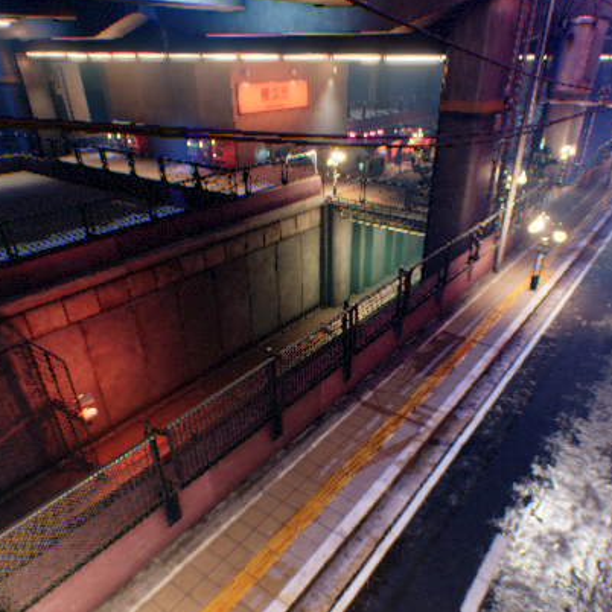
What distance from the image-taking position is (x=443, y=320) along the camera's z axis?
1380 cm

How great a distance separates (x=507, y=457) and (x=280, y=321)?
17.8m

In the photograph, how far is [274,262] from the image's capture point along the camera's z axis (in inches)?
962

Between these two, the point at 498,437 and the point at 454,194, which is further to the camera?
the point at 454,194

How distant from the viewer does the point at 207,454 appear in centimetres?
714

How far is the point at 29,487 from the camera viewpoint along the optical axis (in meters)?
16.5

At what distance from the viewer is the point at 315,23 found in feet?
61.0

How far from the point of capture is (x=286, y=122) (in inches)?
1374

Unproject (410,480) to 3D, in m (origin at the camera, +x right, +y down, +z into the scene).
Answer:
(1.93, 3.23, 8.54)

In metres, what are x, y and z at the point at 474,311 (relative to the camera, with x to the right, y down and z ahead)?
(5.03, 0.23, 14.35)

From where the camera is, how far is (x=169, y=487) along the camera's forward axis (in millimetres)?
6606

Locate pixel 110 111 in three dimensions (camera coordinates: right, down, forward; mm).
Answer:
(-19389, -18897, 52793)

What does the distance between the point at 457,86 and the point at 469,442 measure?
12.3 m

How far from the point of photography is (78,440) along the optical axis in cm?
1655

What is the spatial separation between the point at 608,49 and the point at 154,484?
6095 cm

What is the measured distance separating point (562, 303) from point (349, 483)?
1062 cm

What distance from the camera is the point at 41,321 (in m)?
15.9

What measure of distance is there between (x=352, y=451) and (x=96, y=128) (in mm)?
6973

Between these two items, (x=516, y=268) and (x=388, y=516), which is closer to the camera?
(x=388, y=516)

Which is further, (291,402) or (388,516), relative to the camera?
(291,402)

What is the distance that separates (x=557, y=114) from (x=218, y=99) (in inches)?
767

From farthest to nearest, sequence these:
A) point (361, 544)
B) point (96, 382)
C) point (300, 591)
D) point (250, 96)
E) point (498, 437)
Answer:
point (250, 96) > point (96, 382) > point (498, 437) > point (361, 544) > point (300, 591)

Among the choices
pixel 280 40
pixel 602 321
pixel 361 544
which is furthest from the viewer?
pixel 280 40
